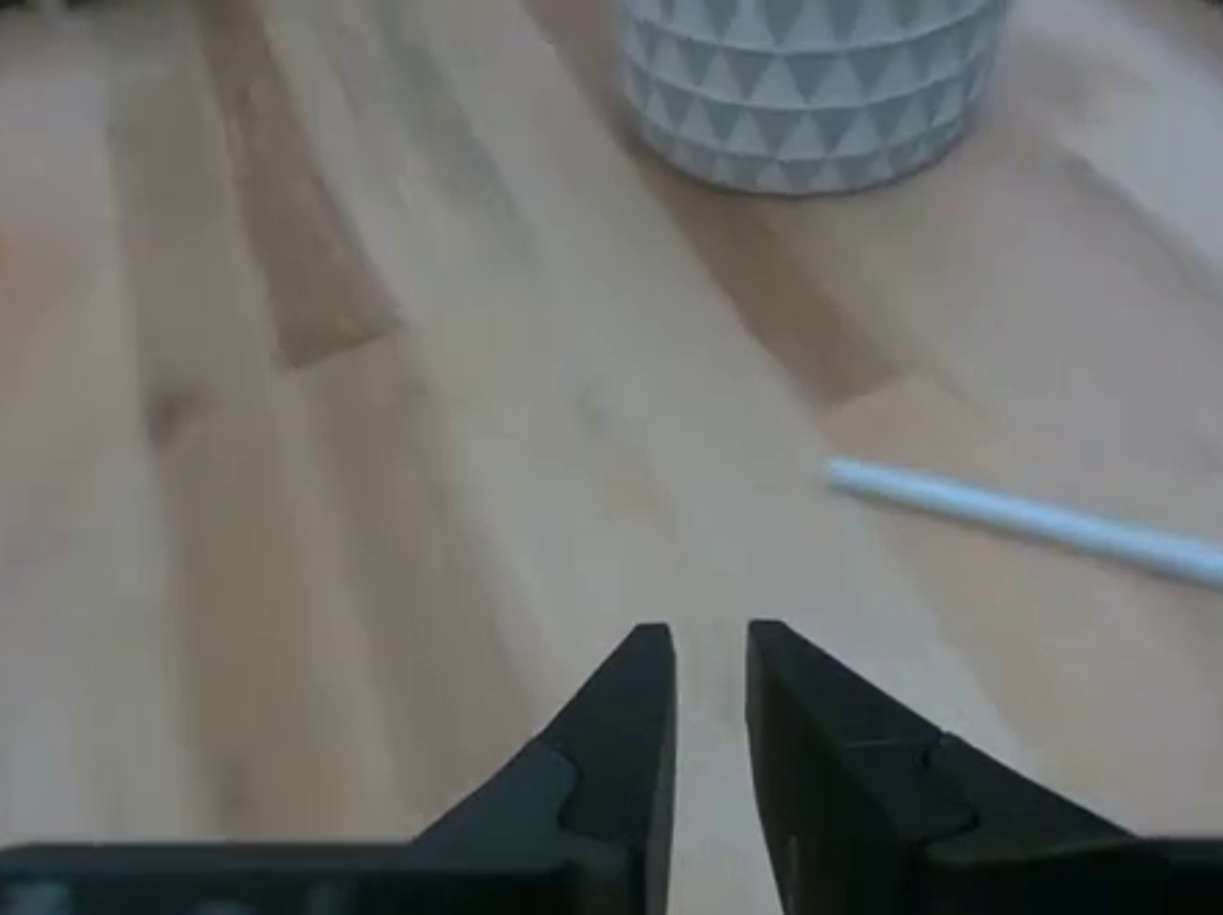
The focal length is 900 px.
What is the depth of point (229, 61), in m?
0.365
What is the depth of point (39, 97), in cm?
36.4
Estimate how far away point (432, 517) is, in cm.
23.6
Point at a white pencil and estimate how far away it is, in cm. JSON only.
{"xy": [1210, 564], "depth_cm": 20.6}
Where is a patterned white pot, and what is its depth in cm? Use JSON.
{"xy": [801, 97], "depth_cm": 25.5}
